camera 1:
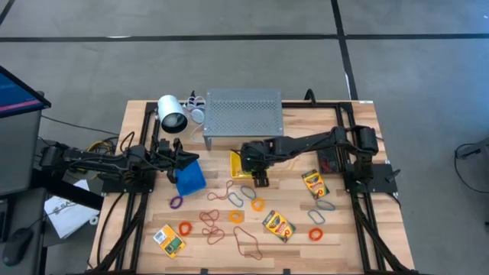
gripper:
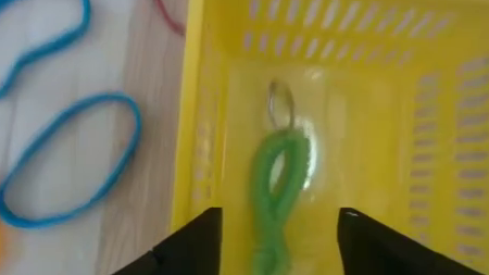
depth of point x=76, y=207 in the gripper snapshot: 157 millimeters.
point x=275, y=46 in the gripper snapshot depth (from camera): 154 millimeters.
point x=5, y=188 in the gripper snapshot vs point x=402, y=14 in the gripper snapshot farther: Point x=5, y=188 in the gripper snapshot.
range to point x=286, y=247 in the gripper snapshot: 160 millimeters.
